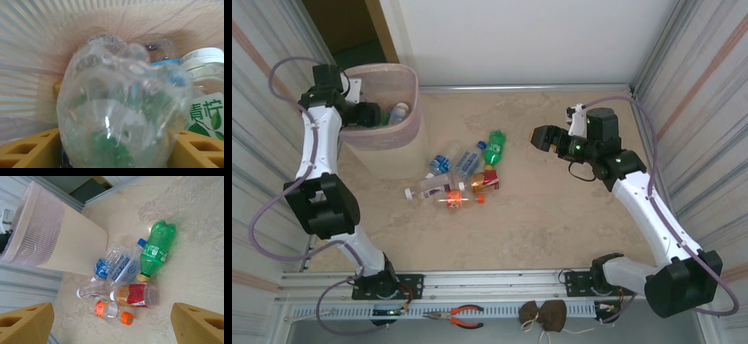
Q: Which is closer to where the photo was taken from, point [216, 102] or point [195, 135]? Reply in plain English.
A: Point [195, 135] is nearer.
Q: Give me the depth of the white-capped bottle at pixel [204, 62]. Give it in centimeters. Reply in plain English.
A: Around 12.5 centimeters.
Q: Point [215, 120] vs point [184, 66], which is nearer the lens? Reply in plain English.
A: The nearer one is point [215, 120].
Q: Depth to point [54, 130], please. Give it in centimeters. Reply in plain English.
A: 8.6 centimeters from the camera.
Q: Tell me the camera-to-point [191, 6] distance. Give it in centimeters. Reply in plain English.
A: Depth: 14.2 centimeters.
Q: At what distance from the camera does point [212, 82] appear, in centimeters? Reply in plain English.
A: It's roughly 12.2 centimeters from the lens.
